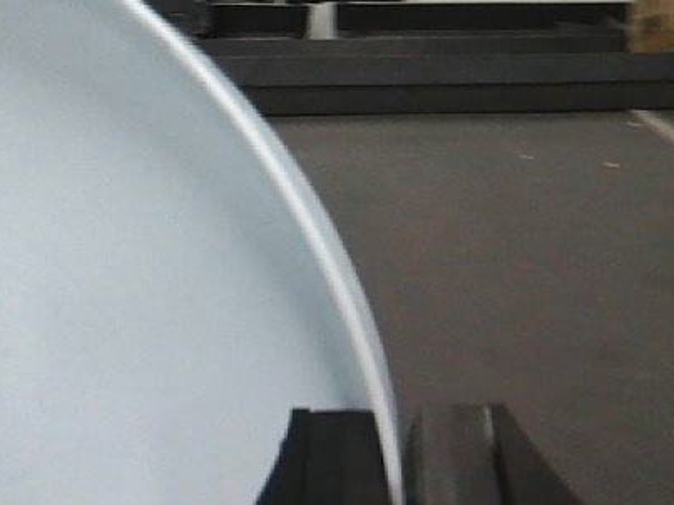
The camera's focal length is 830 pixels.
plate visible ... yep
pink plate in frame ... nope
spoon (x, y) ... not in frame
